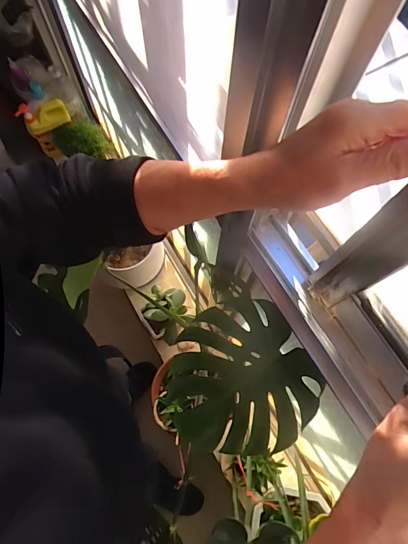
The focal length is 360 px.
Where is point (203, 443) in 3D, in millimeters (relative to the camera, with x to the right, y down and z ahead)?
(-1, 287, 610)

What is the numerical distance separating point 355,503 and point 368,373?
0.692 ft

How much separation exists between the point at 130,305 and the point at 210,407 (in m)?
0.738

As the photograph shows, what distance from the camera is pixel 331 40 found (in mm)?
218

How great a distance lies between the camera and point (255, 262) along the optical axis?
471 mm

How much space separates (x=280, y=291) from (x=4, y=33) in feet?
4.375

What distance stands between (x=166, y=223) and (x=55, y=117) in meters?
1.210

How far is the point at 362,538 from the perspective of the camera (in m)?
0.249

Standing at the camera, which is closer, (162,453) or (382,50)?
(382,50)

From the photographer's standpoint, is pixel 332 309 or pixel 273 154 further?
pixel 332 309

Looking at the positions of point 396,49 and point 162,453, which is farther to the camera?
point 162,453

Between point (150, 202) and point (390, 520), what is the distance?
292mm

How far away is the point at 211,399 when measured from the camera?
61.0 cm

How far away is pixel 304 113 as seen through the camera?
0.902 feet

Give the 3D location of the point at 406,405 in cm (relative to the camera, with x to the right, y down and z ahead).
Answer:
(14.4, 9.5, 25.8)

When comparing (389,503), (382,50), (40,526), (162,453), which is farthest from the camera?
(162,453)

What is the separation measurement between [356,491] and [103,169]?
1.104 ft

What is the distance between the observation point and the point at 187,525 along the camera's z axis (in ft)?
4.047

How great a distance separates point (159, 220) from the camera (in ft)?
1.063

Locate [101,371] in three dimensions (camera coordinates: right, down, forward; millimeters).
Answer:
(-113, 110, 400)

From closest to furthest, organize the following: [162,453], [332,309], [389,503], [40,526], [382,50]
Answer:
1. [40,526]
2. [389,503]
3. [332,309]
4. [382,50]
5. [162,453]

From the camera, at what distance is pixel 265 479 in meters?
1.002

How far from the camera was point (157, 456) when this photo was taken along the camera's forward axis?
1215 mm
